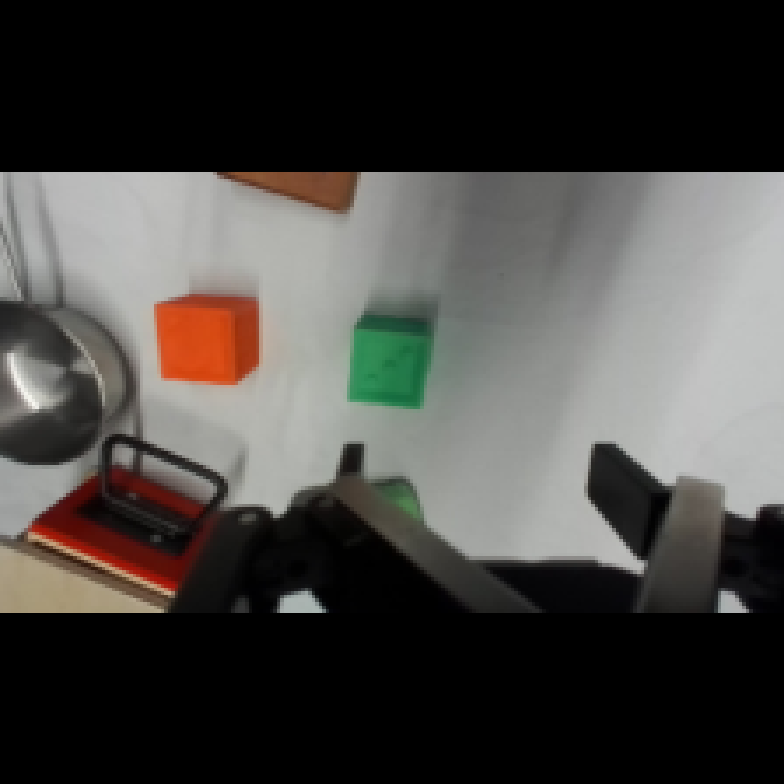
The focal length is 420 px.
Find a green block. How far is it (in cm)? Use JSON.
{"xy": [390, 362], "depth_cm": 29.4}
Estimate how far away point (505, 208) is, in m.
0.307
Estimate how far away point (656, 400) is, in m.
0.351
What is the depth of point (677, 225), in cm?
30.7
